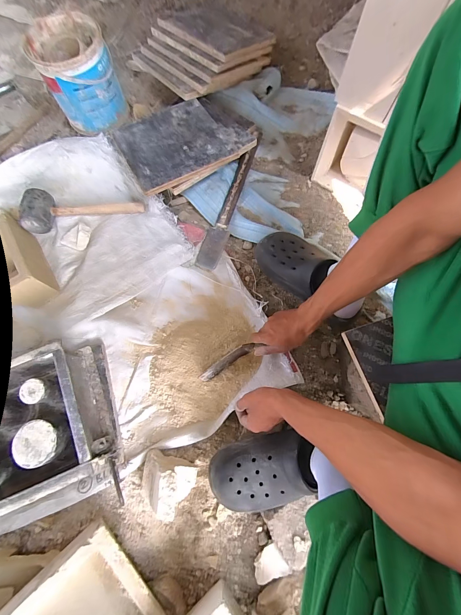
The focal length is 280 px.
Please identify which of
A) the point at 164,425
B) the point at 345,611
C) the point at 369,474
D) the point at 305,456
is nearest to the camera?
the point at 345,611

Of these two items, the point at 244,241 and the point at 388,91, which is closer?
the point at 388,91

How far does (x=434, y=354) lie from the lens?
337 mm

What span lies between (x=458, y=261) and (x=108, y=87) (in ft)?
2.690

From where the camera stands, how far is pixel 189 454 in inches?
21.97

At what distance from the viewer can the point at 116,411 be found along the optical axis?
58.6cm

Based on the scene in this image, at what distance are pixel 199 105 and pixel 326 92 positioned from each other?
1.245 ft

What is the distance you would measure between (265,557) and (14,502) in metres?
0.421

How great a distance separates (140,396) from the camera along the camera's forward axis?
1.956ft

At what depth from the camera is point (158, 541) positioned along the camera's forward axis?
0.515 meters

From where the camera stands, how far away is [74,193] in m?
0.728

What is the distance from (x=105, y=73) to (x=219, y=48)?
29.9 cm

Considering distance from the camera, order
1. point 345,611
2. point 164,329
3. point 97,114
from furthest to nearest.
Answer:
1. point 97,114
2. point 164,329
3. point 345,611

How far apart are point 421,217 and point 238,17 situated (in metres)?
0.970

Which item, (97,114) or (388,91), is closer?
(388,91)

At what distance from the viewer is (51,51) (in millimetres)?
665

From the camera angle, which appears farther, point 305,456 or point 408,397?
point 305,456

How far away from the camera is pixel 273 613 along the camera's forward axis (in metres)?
0.467

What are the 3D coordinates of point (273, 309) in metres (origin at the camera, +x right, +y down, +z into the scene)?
(0.100, 0.004, 0.648)

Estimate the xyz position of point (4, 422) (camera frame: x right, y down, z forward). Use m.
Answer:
(-0.400, 0.203, 0.499)

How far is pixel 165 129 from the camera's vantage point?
69.6cm

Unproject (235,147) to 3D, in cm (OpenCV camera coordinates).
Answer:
(1.2, -38.5, 67.8)

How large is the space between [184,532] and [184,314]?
421 mm
